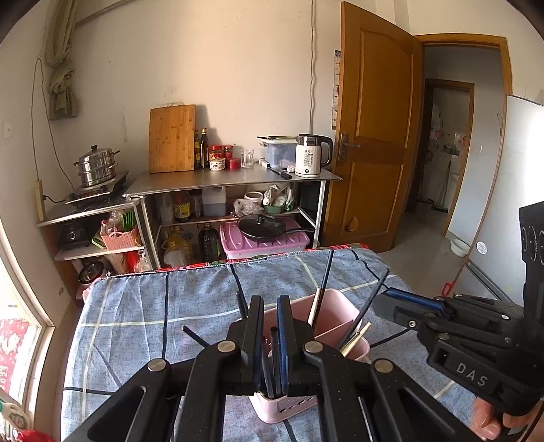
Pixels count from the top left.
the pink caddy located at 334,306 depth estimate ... 0.280 m
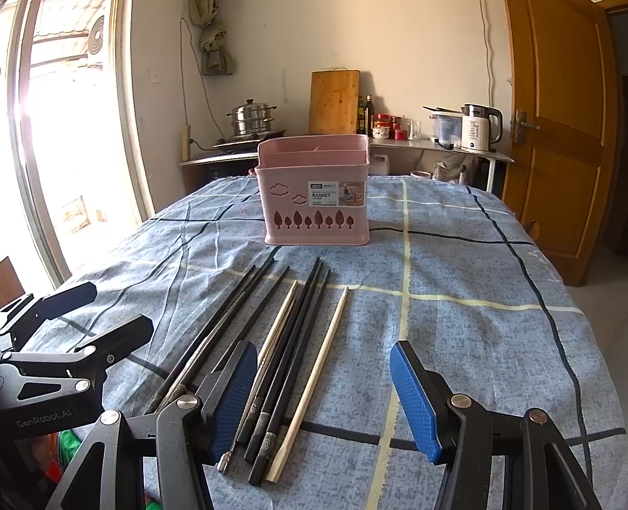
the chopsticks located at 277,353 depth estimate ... 0.216 m
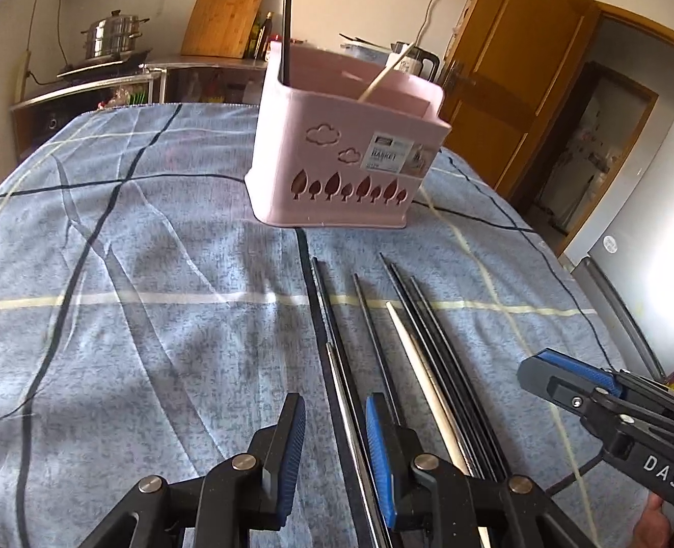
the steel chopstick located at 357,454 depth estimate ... 0.129 m
